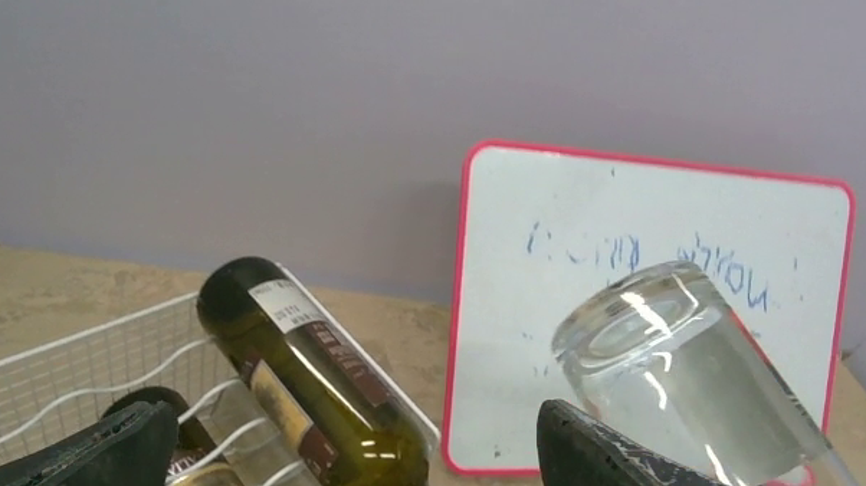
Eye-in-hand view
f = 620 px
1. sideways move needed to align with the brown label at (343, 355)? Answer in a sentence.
To be in line with the brown label at (343, 355), the fingertips should slide 0.8 in left.
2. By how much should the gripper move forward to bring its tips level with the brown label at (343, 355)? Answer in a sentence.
The fingertips would draw level with the brown label at (343, 355) after a forward move of 6.9 in.
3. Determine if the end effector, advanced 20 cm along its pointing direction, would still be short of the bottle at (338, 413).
no
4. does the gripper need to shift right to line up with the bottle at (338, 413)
no
